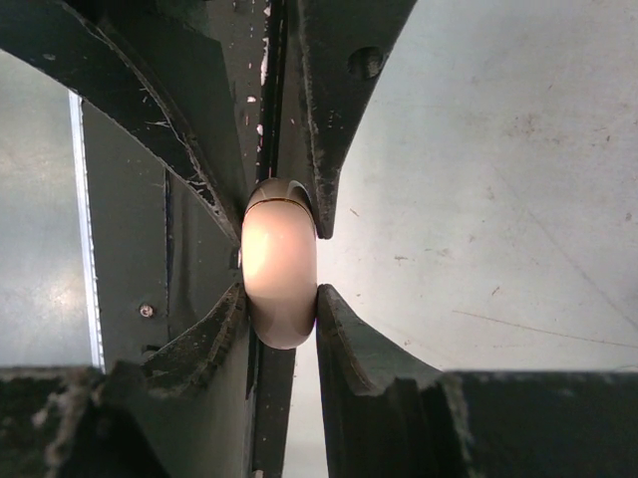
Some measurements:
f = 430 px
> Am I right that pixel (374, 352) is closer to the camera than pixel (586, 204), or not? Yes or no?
yes
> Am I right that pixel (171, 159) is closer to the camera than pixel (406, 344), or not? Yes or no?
yes
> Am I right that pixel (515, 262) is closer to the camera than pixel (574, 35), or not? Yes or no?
no
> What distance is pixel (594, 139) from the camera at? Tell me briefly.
Roughly 22.6 cm.
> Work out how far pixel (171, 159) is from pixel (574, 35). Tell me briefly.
approx 20.6 cm
